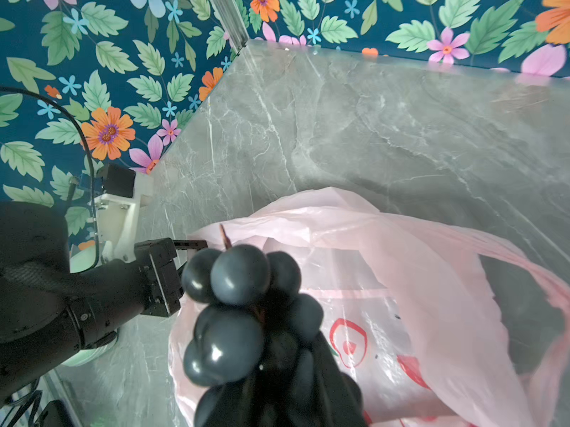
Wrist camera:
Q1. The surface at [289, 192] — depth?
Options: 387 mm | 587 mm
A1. 387 mm

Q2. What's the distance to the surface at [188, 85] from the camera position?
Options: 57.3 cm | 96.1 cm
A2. 57.3 cm

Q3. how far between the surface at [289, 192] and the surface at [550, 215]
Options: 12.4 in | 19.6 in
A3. 12.4 in

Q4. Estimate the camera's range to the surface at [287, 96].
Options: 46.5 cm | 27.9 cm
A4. 46.5 cm

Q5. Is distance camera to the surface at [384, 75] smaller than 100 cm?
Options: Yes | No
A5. Yes

